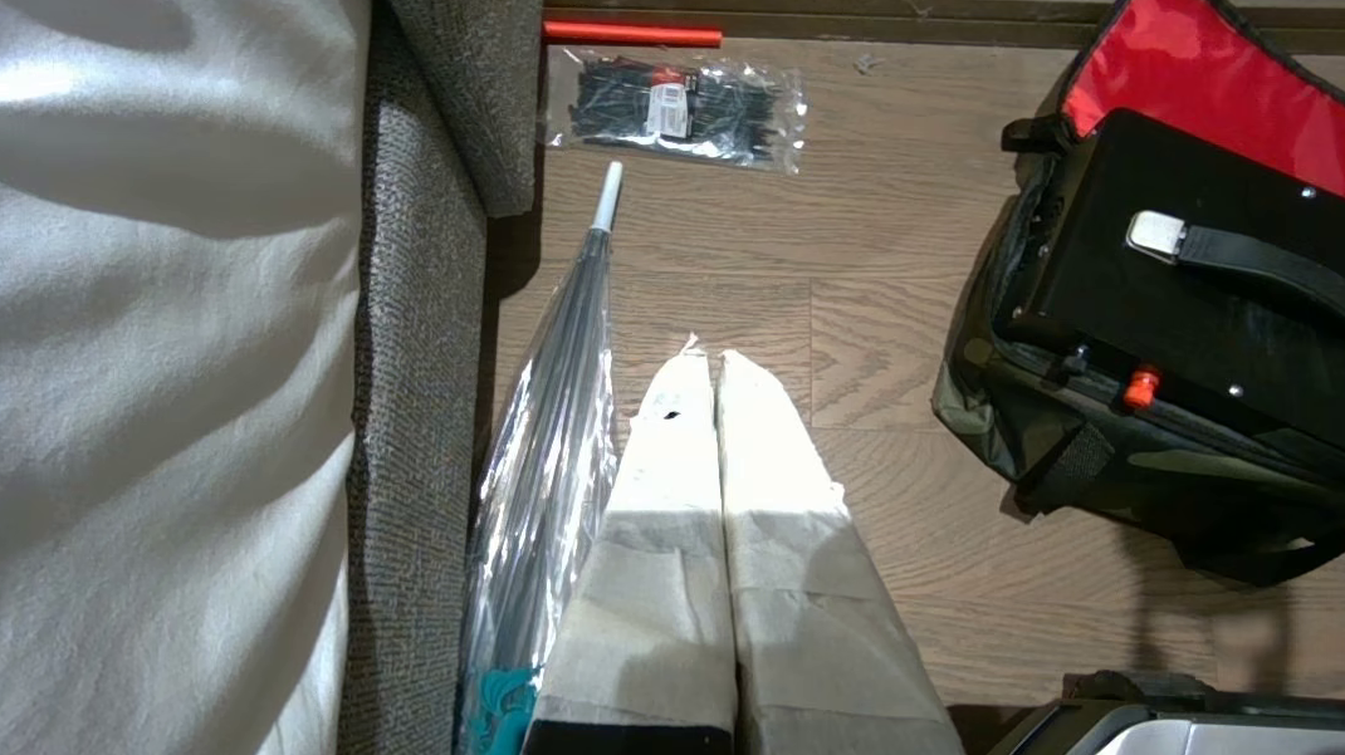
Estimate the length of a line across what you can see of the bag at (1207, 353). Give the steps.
Real span: about 42.6 cm
Opposite edges: (1159, 537), (1286, 54)
Span in pixels = sqrt((1286 - 1159)^2 + (537 - 54)^2) = 499 px
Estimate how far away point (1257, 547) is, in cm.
60.3
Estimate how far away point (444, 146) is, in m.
0.462
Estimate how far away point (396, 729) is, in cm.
40.4
